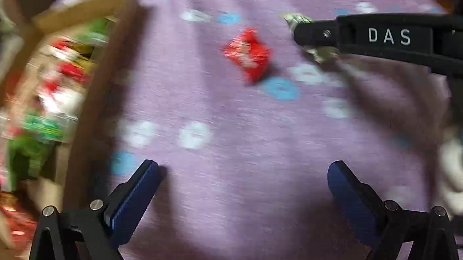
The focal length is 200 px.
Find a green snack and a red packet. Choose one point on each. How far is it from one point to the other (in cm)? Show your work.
Green snack: pixel (321, 54), depth ≈ 14.9 cm
Red packet: pixel (246, 50), depth ≈ 14.2 cm
Gap in the image plane ≈ 5.9 cm
Depth gap = 14.9 - 14.2 = 0.7 cm
Distance = sqrt(gap in the image plane^2 + depth gap^2) = sqrt(5.9^2 + 0.7^2) = 5.9 cm
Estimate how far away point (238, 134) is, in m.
0.127
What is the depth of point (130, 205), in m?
0.071
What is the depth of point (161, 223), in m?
0.095
